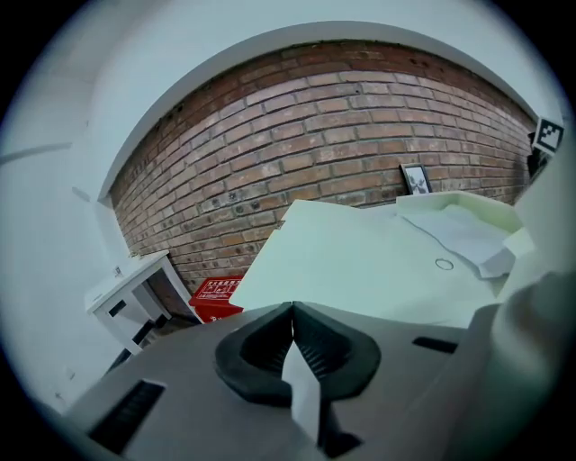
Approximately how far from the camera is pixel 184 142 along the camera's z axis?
1.511 ft

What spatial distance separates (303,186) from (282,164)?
0.370 feet

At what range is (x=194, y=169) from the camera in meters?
0.501

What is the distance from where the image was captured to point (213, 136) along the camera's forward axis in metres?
0.442

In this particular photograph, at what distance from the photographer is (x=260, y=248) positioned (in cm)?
58.7

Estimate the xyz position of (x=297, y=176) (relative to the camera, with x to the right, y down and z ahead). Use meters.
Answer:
(0.024, -0.202, 0.464)

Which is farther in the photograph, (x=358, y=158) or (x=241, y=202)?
(x=241, y=202)

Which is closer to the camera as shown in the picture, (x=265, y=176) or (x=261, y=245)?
(x=265, y=176)

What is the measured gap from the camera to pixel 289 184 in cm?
47.8

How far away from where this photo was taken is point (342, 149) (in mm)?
411

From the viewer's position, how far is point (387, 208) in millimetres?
419

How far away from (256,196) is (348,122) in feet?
1.417

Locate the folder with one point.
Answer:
(359, 261)

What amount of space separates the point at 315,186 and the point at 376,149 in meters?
0.264

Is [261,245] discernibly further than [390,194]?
Yes

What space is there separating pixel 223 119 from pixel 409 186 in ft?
2.448

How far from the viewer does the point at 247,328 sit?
6.4 centimetres

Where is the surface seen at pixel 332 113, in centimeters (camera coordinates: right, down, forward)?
(14.4, -40.9, 37.0)
